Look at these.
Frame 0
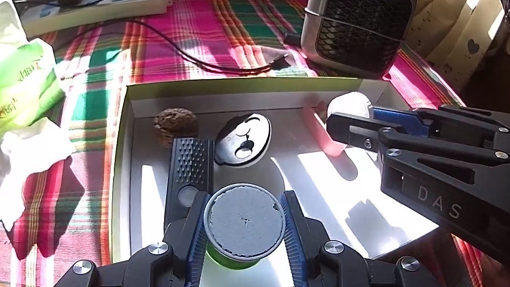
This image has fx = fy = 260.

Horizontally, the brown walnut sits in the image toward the left.
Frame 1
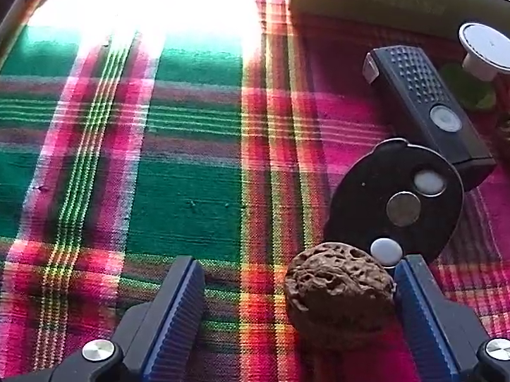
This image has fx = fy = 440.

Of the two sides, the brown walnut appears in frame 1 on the right.
